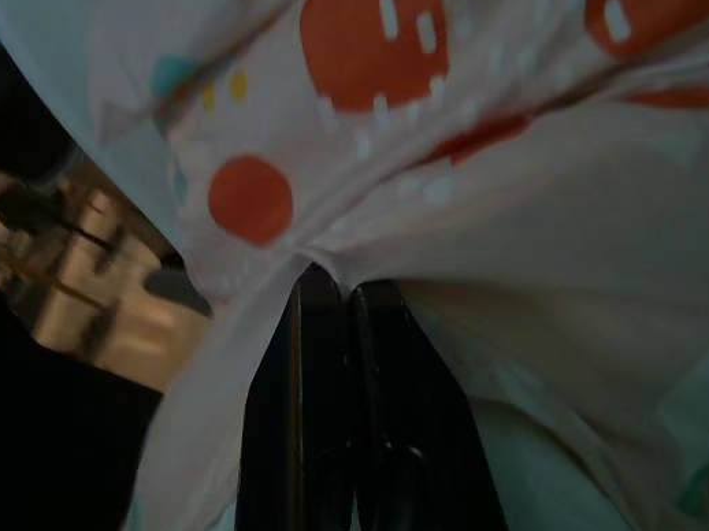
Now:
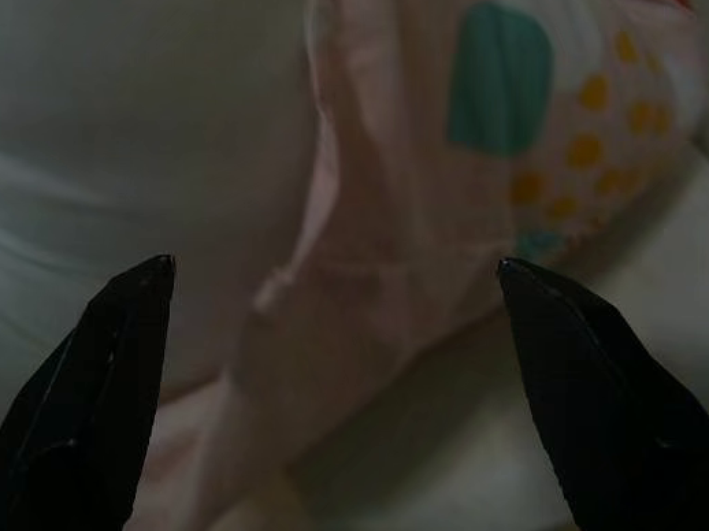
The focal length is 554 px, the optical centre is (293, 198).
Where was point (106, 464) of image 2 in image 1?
on the gripper
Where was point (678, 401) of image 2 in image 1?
on the gripper
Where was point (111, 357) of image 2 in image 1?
on the gripper
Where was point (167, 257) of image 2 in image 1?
on the gripper
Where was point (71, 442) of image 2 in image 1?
on the gripper
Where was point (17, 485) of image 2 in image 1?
on the gripper
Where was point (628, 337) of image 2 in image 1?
on the gripper
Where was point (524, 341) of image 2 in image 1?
on the gripper
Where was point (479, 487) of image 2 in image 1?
out of view
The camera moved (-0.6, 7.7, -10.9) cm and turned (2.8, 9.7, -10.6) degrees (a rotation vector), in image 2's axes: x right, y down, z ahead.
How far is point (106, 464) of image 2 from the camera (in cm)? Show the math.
Same point in image 1: it moves with the camera, so can't triangulate
Estimated depth: about 7.2 cm
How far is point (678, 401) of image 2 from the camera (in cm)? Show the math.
Same point in image 1: it moves with the camera, so can't triangulate
Estimated depth: about 7.2 cm
